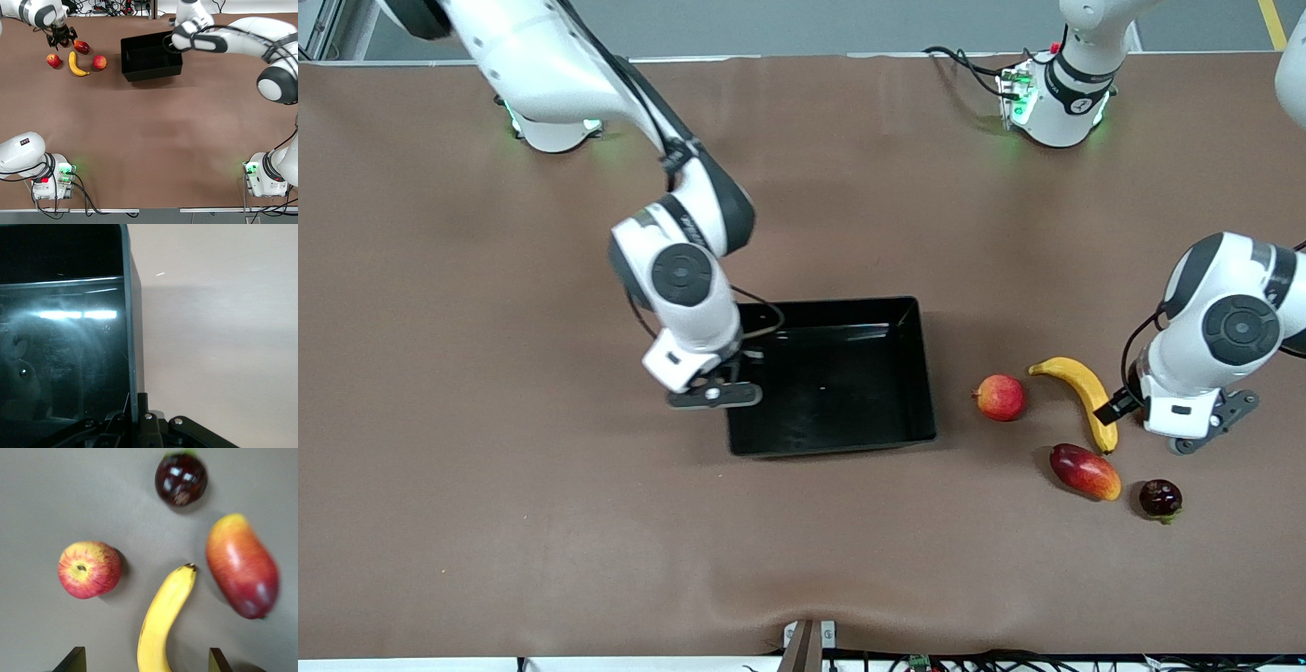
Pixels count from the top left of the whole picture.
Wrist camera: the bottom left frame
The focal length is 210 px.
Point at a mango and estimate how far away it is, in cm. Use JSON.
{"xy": [244, 580], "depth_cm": 21.6}
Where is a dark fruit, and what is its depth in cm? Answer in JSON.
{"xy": [180, 477], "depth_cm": 22.6}
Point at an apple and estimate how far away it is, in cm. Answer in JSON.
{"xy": [89, 569], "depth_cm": 24.2}
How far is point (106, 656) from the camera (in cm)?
31.8
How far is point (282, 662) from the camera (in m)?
0.27
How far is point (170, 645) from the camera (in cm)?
29.8
